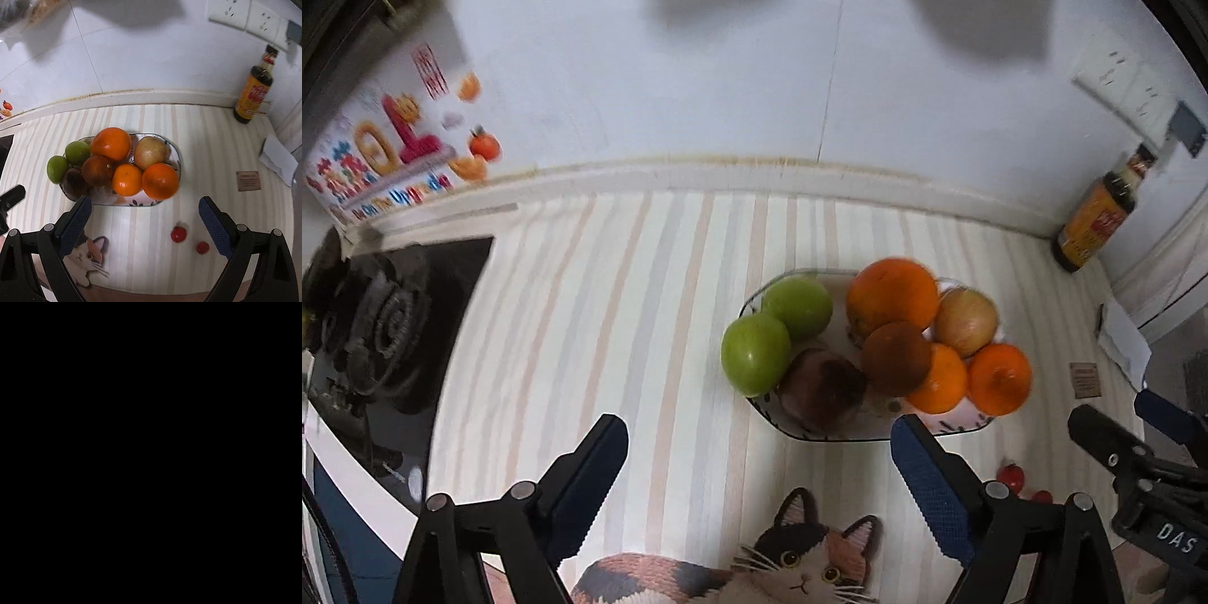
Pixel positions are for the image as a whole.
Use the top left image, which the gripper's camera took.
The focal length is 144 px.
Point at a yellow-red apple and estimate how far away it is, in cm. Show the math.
Pixel: (150, 155)
Edge pixels: (133, 158), (164, 144)
Apparent span = sqrt((164 - 133)^2 + (158 - 144)^2) = 34 px
Real span ≈ 6.3 cm
Distance = focal length * real span / apparent span = 144 * 6.3 / 34 = 26.7 cm
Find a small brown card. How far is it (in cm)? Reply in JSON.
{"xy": [248, 181], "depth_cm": 27.7}
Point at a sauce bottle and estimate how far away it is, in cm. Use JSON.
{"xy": [254, 90], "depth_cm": 24.2}
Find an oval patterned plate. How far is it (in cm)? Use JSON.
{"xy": [122, 201], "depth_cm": 26.9}
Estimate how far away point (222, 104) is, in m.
0.37
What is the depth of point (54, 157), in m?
0.26
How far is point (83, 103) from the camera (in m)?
0.40
